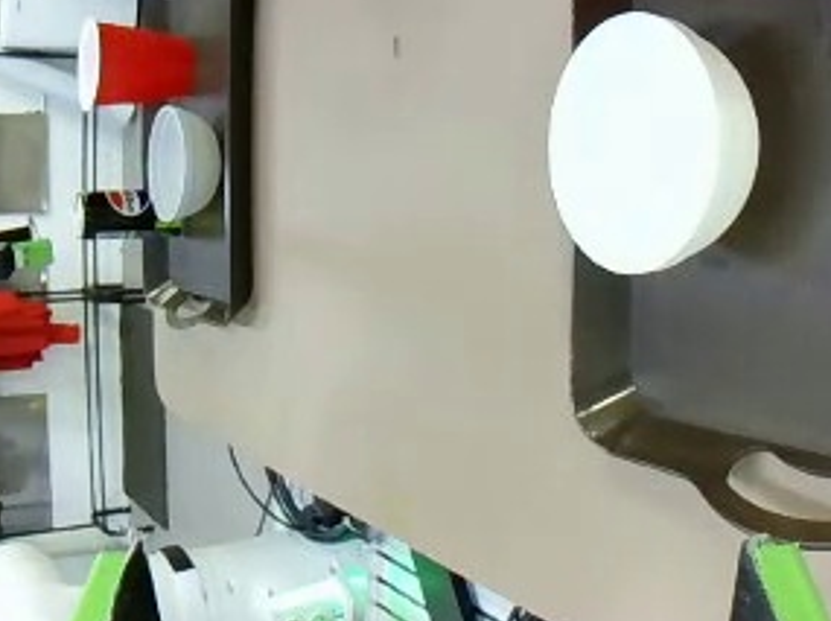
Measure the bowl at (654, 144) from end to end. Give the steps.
Physical size ≈ 10.7 cm
Opposite edges: (654, 16), (654, 272)
Apparent size = 272 - 16 = 256 px
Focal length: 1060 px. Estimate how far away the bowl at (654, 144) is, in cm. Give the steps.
Depth = focal length × physical size / apparent size = 1060 × 10.7 / 256 = 44.3 cm
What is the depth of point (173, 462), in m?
4.377
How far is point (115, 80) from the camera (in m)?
1.016
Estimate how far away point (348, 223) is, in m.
0.803
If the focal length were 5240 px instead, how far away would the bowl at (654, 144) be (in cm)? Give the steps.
Depth = focal length × physical size / apparent size = 5240 × 10.7 / 256 = 219.0 cm
